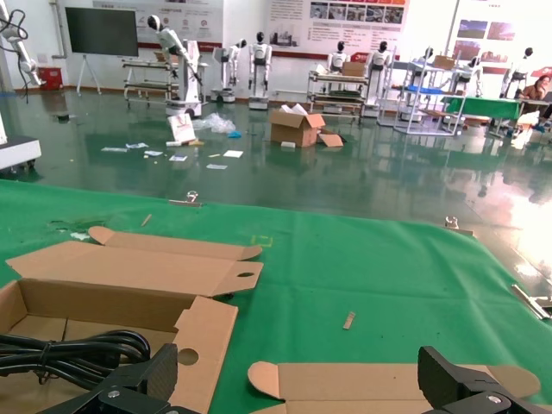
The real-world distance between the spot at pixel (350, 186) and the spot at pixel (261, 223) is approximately 2.6 m.
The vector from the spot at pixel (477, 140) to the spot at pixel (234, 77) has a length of 4.0 m.
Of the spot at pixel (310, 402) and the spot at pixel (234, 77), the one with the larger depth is the spot at pixel (234, 77).
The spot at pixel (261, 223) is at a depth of 0.7 m.
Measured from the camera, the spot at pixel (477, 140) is 5.1 m away.
